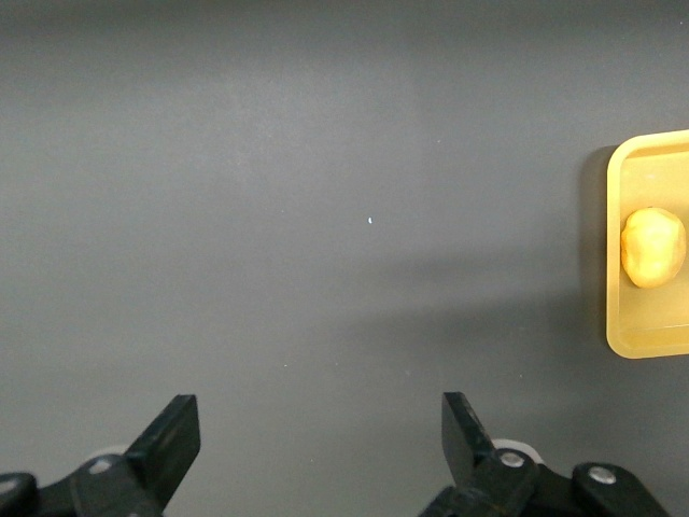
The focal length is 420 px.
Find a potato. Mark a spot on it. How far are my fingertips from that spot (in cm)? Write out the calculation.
Where the fingertips would meet: pixel (321, 421), depth ≈ 16.4 cm
Potato: pixel (652, 247), depth ≈ 45.4 cm
Ahead = object depth - fingertip depth = 45.4 - 16.4 = 29.0 cm
Right of the fingertips ≈ 34.6 cm
Down from the fingertips ≈ -8.0 cm
Total distance = √(ahead² + right² + down²) = √(29.0² + 34.6² + (-8.0)²) = 45.8 cm
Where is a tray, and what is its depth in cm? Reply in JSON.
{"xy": [646, 335], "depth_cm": 51.9}
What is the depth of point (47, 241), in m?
0.528
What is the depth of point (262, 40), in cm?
47.5
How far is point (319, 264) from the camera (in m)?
0.524
